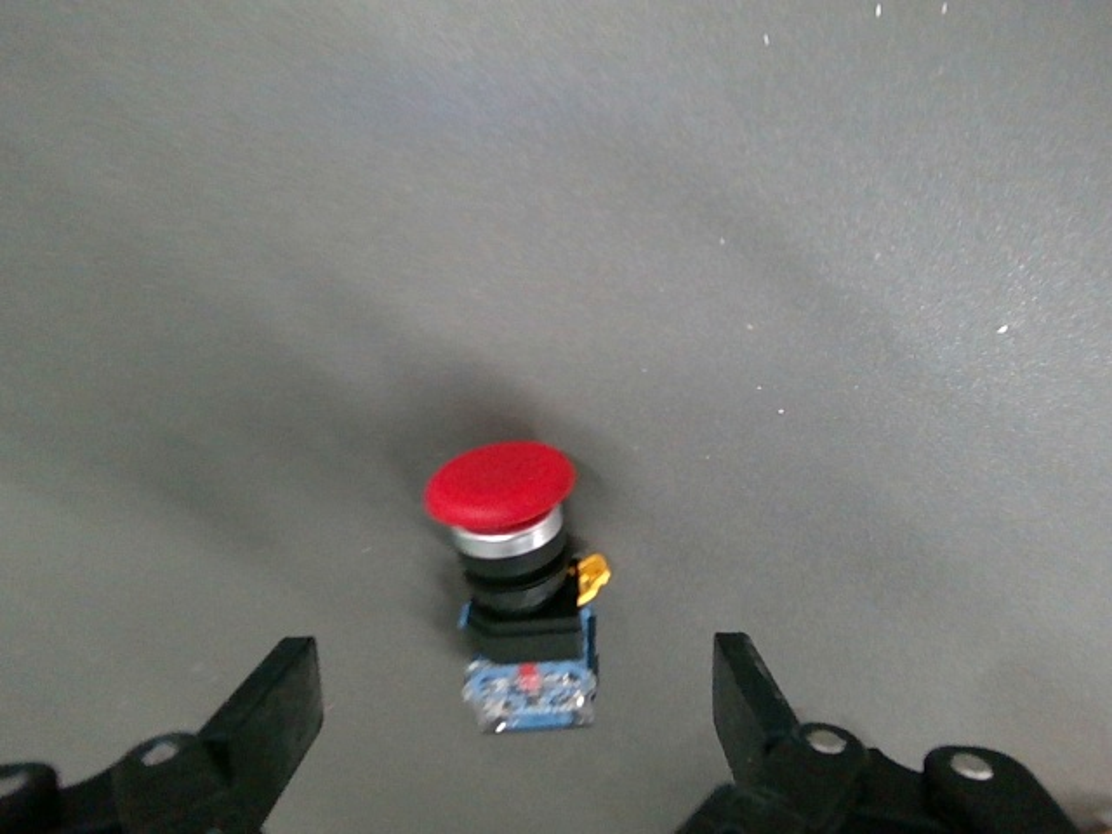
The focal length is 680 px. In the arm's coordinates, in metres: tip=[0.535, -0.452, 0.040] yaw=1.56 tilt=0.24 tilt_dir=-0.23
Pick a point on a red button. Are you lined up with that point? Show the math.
Red button: pixel (499, 487)
Spot straight below the gripper: (525, 641)
Offset right in the image ≈ -0.004 m
Offset up in the image ≈ 0.043 m
Image right, in the arm's axes = (cos(yaw), sin(yaw)) = (cos(1.56), sin(1.56)) = (0.011, 1.000)
Image up, in the arm's axes = (-sin(yaw), cos(yaw)) = (-1.000, 0.011)
Move = offset right · image right + offset up · image up = -0.004 · (0.011, 1.000) + 0.043 · (-1.000, 0.011) = (-0.043, -0.004) m
Target = tip + move = (0.535, -0.452) + (-0.043, -0.004) = (0.492, -0.456) m
Length of the move = √((-0.043)² + (-0.004)²) = 0.043 m
Lined up (within 0.02 m)? 0.043 ≥ 0.02, so no
